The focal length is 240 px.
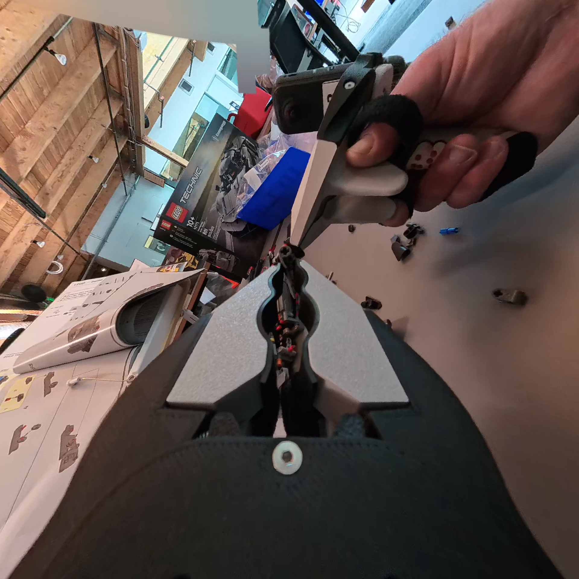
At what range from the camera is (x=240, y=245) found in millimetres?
656

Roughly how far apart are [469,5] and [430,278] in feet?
1.337

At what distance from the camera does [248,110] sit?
7.694 ft

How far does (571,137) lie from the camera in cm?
16.9

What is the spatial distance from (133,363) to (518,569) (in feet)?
1.272

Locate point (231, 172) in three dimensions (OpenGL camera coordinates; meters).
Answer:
(-0.163, 0.330, -0.686)

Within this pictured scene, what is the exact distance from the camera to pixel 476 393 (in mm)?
157

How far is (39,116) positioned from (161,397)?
5567 mm

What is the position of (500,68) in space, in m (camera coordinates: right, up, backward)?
(0.110, 0.115, -0.126)

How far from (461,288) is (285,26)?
2567mm

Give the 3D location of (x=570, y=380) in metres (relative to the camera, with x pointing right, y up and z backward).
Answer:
(0.146, -0.047, -0.126)

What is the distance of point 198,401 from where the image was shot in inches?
2.50

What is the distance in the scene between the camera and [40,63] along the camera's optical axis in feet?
10.612

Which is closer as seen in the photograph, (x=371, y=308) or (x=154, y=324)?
(x=371, y=308)

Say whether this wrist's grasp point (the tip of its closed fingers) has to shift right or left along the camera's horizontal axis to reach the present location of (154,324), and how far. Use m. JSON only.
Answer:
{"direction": "left", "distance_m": 0.211}

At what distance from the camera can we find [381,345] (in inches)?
3.13

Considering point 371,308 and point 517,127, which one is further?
point 371,308

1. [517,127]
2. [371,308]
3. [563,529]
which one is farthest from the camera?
[371,308]

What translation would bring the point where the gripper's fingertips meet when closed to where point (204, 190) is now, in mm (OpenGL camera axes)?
(-222, 243, -480)

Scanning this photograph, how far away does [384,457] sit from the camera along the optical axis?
49mm

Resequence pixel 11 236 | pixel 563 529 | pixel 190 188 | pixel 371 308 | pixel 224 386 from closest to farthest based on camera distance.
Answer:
pixel 224 386 < pixel 563 529 < pixel 371 308 < pixel 190 188 < pixel 11 236

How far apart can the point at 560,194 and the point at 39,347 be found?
60.7 cm

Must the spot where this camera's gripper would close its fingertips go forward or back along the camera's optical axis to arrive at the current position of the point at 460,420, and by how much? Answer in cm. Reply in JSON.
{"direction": "back", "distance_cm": 9.2}

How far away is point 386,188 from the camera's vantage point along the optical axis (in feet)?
0.461

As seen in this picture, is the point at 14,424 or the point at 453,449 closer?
the point at 453,449

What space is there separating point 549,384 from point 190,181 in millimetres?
702

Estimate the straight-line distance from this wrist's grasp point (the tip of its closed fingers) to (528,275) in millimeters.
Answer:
156
